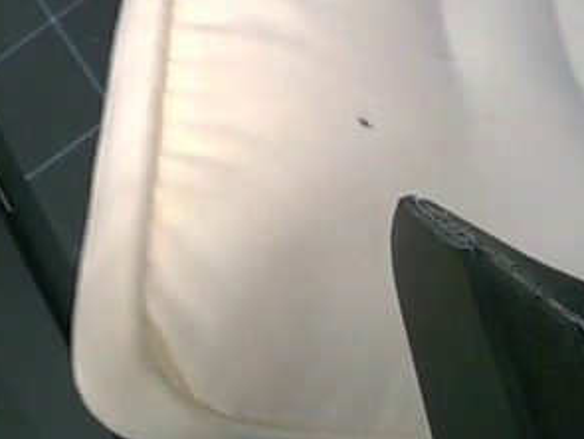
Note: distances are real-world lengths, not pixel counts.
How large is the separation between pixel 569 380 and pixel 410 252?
54mm

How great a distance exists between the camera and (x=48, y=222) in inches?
18.33

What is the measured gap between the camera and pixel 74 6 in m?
0.527

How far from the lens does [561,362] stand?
9.1 centimetres

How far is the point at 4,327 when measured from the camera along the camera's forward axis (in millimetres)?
444

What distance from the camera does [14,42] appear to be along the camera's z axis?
0.529m

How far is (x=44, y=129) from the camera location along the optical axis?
49.3 cm

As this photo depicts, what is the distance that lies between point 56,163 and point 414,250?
15.09 inches

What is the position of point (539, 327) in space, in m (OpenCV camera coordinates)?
(0.028, 0.012, 0.095)

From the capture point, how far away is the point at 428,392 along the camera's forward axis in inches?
5.32

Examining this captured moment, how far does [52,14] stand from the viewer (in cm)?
53.0

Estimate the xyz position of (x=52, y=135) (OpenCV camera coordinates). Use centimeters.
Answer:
(-15.6, -5.4, 48.9)

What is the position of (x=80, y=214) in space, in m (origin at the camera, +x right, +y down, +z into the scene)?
(-0.129, -0.003, 0.462)

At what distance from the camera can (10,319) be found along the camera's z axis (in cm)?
44.5
